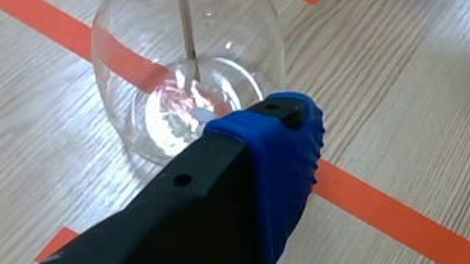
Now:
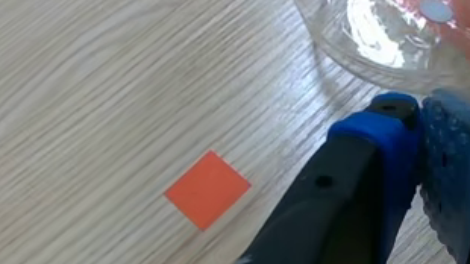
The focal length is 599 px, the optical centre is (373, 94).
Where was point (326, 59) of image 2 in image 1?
[135, 156]
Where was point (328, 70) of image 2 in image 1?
[137, 162]
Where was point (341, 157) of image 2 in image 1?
on the gripper
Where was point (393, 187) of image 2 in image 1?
on the gripper
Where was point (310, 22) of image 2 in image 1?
[120, 132]
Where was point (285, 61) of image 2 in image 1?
[107, 160]
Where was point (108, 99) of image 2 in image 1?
out of view
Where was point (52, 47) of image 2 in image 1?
out of view
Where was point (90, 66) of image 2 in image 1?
out of view
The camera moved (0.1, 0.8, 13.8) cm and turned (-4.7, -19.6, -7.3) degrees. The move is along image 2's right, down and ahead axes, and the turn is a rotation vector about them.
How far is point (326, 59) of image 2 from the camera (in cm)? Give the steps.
Match in image 1: (135, 156)
Lens distortion: small
Without the rotation = (135, 156) rotated by (4.7, 19.6, 7.3) degrees = (349, 88)
Disparity in y = 88 − 59 = 29 px
Pixels from centre = 88 − 94 = -6 px
Depth = (focal length × move down − pixels from centre × move ahead) / disparity = (599 × 0.8 − (-6) × 13.8) / 29 = (479.2 − (-82.8)) / 29 = 562 / 29 = 19.4 cm
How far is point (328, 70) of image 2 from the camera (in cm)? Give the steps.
Match in image 1: (137, 162)
Lens distortion: small
Without the rotation = (137, 162) rotated by (4.7, 19.6, 7.3) degrees = (350, 94)
Disparity in y = 94 − 70 = 24 px
Pixels from centre = 94 − 94 = 0 px
Depth = (focal length × move down − pixels from centre × move ahead) / disparity = (599 × 0.8 − 0 × 13.8) / 24 = (479.2 − 0) / 24 = 479.2 / 24 = 20.0 cm
